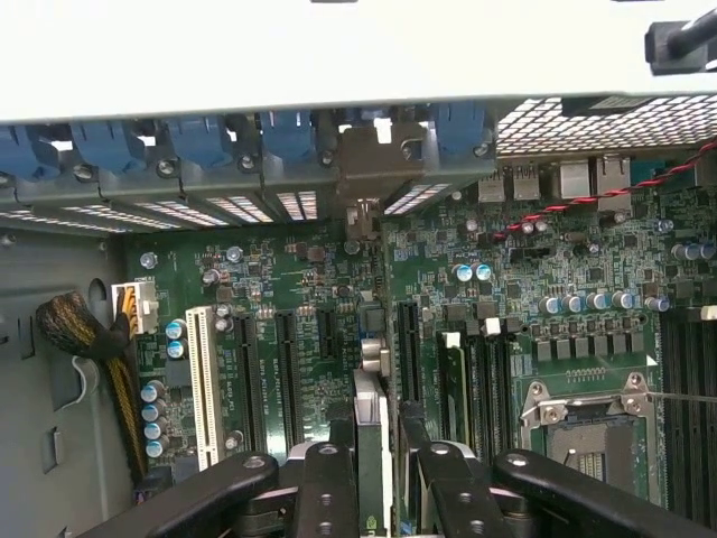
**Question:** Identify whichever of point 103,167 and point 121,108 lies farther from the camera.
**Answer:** point 103,167

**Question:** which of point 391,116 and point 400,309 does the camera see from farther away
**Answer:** point 400,309

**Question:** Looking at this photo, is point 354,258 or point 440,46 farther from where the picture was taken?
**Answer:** point 354,258

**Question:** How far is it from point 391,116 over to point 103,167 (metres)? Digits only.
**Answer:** 0.070

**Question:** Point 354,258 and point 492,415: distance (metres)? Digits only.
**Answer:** 0.108

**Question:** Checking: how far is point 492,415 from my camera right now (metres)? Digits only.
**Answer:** 0.228

